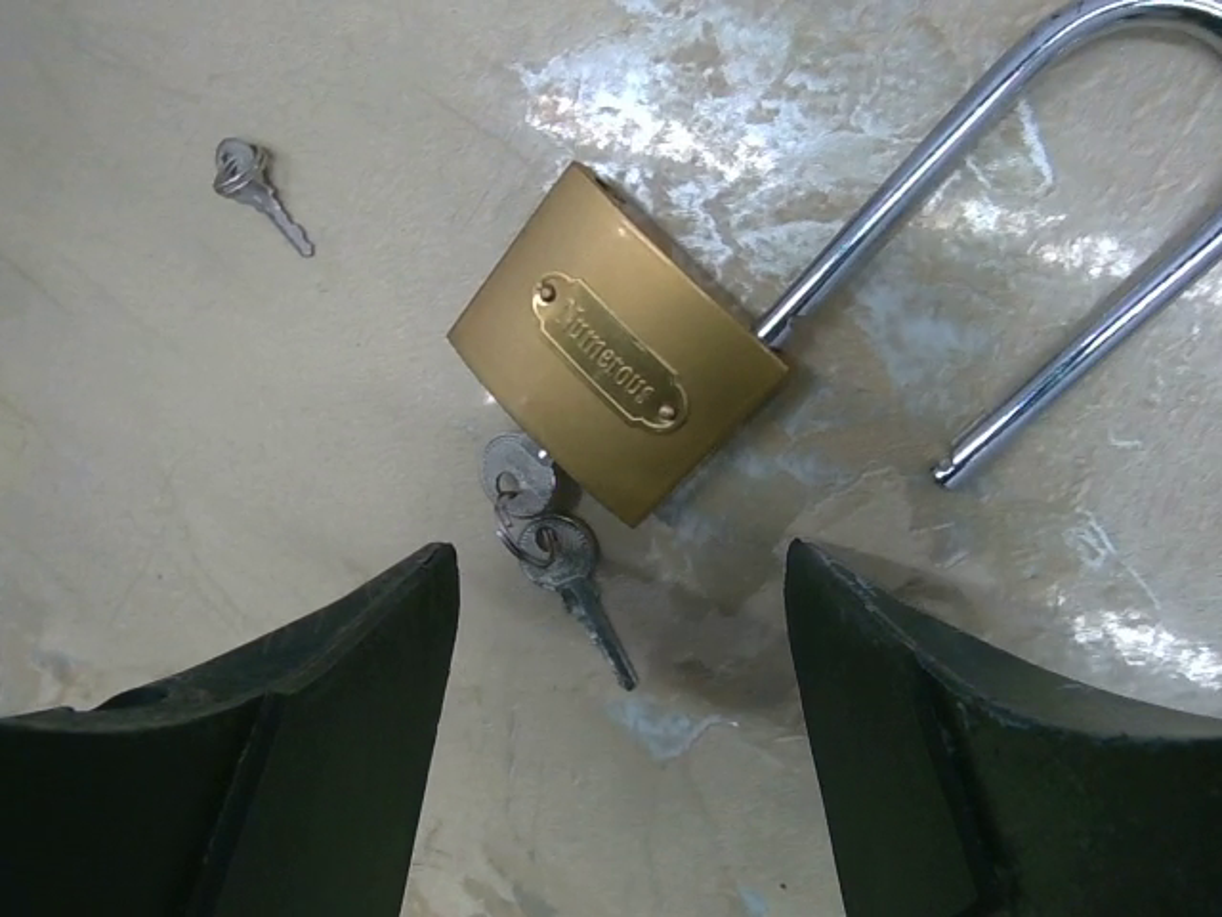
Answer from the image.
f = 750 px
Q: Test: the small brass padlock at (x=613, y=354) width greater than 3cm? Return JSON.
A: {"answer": true}
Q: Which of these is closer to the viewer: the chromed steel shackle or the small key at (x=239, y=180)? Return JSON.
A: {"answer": "chromed steel shackle"}
